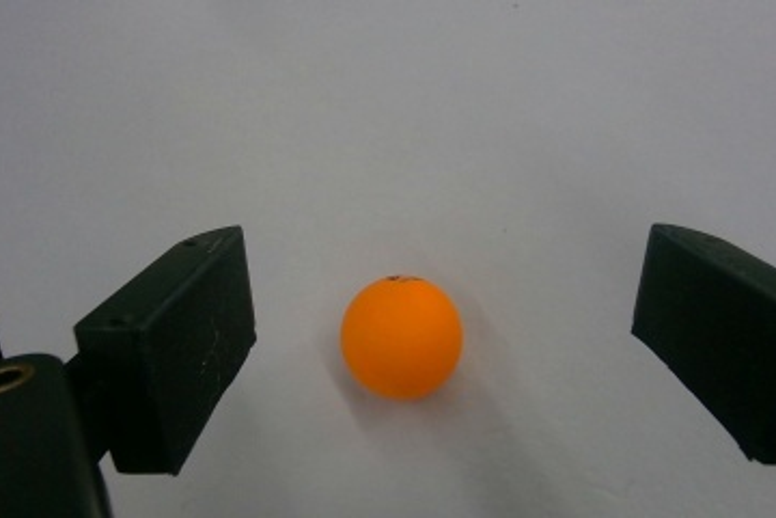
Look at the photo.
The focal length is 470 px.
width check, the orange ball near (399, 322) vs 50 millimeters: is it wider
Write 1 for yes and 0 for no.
0

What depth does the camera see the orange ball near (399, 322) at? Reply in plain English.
The orange ball near (399, 322) lies at roughly 14.4 centimeters from the camera.

